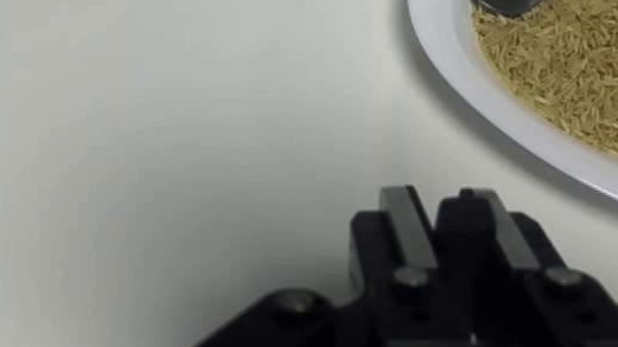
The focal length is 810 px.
How far is the surface at (104, 71) from me, looking through this camera, in cm? Format: JSON Answer: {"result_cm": 36.7}
i need the depth for the surface at (115, 335)
I need it in cm. Format: JSON Answer: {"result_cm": 31.3}
Can you estimate how far the surface at (104, 71) is from the surface at (431, 30), in cm? Format: JSON Answer: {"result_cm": 14.7}
How far is the surface at (33, 53) from me, looking through this camera, in cm? Format: JSON Answer: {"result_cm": 36.8}
What depth would a depth sensor at the camera report for the surface at (349, 49), in cm? Format: JSON Answer: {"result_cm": 37.9}
Estimate depth: the surface at (617, 185). I need it in cm. Format: JSON Answer: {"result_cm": 32.3}
